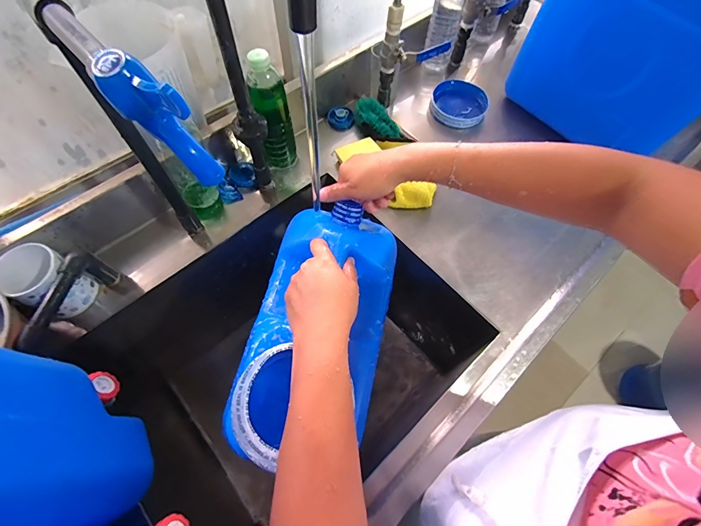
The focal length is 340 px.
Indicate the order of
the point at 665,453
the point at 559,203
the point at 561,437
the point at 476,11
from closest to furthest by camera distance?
the point at 665,453 → the point at 561,437 → the point at 559,203 → the point at 476,11

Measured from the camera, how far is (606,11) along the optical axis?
1.742 ft

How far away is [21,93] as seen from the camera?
1.567 feet

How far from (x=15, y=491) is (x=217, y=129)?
56.0 cm

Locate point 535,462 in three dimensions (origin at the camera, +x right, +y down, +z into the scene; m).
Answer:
(0.144, 0.156, 0.265)

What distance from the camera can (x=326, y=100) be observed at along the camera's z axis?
2.380 ft

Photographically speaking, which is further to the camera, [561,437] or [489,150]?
[489,150]

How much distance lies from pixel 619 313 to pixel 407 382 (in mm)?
1223

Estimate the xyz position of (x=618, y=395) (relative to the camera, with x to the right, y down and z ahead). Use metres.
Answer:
(1.036, 0.512, 1.312)

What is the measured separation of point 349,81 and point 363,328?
21.79 inches

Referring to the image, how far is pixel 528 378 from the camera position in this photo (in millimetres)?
1415

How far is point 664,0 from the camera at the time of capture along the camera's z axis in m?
0.474

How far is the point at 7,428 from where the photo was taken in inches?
9.76

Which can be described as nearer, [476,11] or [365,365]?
[365,365]

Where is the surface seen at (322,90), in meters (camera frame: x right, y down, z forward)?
(-0.058, -0.356, 0.701)

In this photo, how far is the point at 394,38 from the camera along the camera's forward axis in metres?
0.593

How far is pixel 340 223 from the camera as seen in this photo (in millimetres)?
435

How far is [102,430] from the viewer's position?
355mm

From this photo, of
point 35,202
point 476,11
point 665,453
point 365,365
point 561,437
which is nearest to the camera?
point 665,453

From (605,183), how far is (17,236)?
717 millimetres

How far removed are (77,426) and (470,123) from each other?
78.1 centimetres

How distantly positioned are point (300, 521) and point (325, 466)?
0.039 m

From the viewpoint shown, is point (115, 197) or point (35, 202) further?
point (35, 202)
